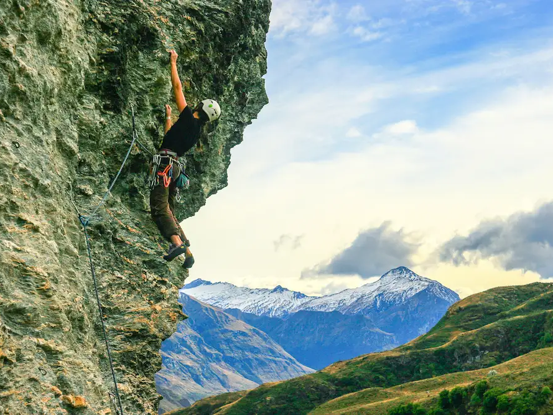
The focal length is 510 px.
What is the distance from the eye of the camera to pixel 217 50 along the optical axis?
638 inches

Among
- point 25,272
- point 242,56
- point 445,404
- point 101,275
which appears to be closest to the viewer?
point 25,272

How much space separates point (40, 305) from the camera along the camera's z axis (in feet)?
28.7

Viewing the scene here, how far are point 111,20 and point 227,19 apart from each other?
177 inches

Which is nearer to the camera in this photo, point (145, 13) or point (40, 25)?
point (40, 25)

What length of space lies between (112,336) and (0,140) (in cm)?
492

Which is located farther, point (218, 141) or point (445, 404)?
point (445, 404)

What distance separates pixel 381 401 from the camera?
7603 cm

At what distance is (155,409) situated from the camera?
12478mm

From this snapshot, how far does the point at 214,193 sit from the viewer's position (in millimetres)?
19763

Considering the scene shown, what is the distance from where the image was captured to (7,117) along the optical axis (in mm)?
9017

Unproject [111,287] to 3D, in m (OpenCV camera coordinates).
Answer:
(-3.72, 1.81, 11.50)

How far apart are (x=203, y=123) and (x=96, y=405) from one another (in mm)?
6898

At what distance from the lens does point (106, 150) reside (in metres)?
12.4

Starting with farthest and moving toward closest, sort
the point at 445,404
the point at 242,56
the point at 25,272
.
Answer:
the point at 445,404
the point at 242,56
the point at 25,272

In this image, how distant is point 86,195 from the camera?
11499 millimetres

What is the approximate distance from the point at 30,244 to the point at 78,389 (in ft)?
9.07

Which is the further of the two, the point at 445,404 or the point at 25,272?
the point at 445,404

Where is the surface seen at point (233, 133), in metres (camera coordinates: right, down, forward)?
(-1.65, -2.85, 19.45)

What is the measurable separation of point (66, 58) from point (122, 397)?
295 inches

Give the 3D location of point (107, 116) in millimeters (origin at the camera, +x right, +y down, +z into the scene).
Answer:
(-4117, -2220, 12441)

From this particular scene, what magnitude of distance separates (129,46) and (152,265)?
5608 millimetres

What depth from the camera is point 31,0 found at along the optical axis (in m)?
9.58
